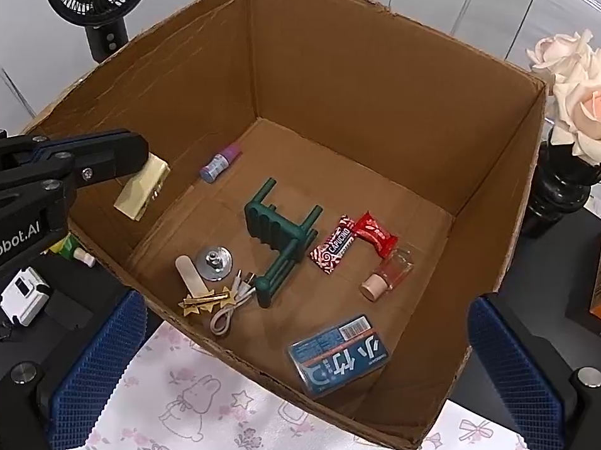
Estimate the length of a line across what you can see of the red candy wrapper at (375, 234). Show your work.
Physical size ≈ 4.8 cm
Opposite edges: (358, 219), (391, 249)
Size in pixels = √((391 - 358)² + (249 - 219)²) = 45 px
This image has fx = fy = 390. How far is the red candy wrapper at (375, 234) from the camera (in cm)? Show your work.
Distance = focal length × physical size / size in pixels = 390 × 4.8 / 45 = 41.6 cm
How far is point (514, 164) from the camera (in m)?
0.25
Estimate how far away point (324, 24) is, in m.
0.33
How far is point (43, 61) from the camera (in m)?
1.06
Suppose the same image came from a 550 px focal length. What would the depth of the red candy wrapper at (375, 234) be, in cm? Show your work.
Distance = focal length × physical size / size in pixels = 550 × 4.8 / 45 = 58.7 cm
